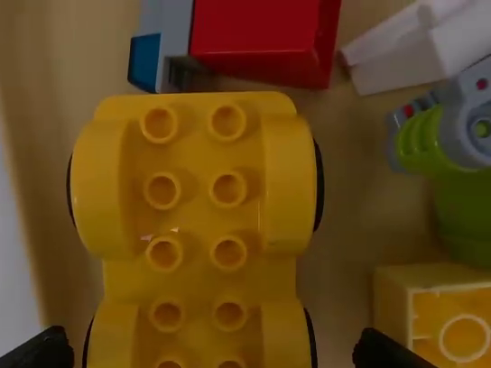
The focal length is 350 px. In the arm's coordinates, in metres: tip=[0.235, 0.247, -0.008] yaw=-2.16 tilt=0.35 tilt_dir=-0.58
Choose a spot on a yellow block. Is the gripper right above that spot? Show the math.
Yellow block: at (193, 187)
Where the gripper would land: (211, 347)
Gap right in the picture ≈ -0.004 m
Gap up in the picture ≈ 0.043 m
Picture right, in the arm's axes = (cos(yaw), sin(yaw)) = (cos(-2.16), sin(-2.16)) = (-0.556, -0.831)
Picture up, in the arm's axes = (-sin(yaw), cos(yaw)) = (0.831, -0.556)
Move = gap right * picture right + gap up * picture up = -0.004 * (-0.556, -0.831) + 0.043 * (0.831, -0.556) = (0.038, -0.021) m
Target = tip + move = (0.235, 0.247) + (0.038, -0.021) = (0.273, 0.226) m
Distance to move = sqrt(0.038^2 + (-0.021)^2) = 0.043 m
Lined up (within 0.02 m)? 0.043 >= 0.02, so no
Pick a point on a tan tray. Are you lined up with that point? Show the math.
Tan tray: at (56, 53)
Where the gripper would land: (211, 347)
Gap right in the picture ≈ -0.047 m
Gap up in the picture ≈ 0.084 m
Picture right, in the arm's axes = (cos(yaw), sin(yaw)) = (cos(-2.16), sin(-2.16)) = (-0.556, -0.831)
Picture up, in the arm's axes = (-sin(yaw), cos(yaw)) = (0.831, -0.556)
Move = gap right * picture right + gap up * picture up = -0.047 * (-0.556, -0.831) + 0.084 * (0.831, -0.556) = (0.096, -0.008) m
Target = tip + move = (0.235, 0.247) + (0.096, -0.008) = (0.331, 0.239) m
Distance to move = sqrt(0.096^2 + (-0.008)^2) = 0.096 m
Lined up (within 0.02 m)? 0.096 >= 0.02, so no
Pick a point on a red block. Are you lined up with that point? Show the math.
Red block: at (269, 41)
Where the gripper would land: (211, 347)
Gap right in the picture ≈ 0.013 m
Gap up in the picture ≈ 0.075 m
Picture right, in the arm's axes = (cos(yaw), sin(yaw)) = (cos(-2.16), sin(-2.16)) = (-0.556, -0.831)
Picture up, in the arm's axes = (-sin(yaw), cos(yaw)) = (0.831, -0.556)
Move = gap right * picture right + gap up * picture up = 0.013 * (-0.556, -0.831) + 0.075 * (0.831, -0.556) = (0.055, -0.053) m
Target = tip + move = (0.235, 0.247) + (0.055, -0.053) = (0.290, 0.194) m
Distance to move = sqrt(0.055^2 + (-0.053)^2) = 0.076 m
Lined up (within 0.02 m)? 0.076 >= 0.02, so no
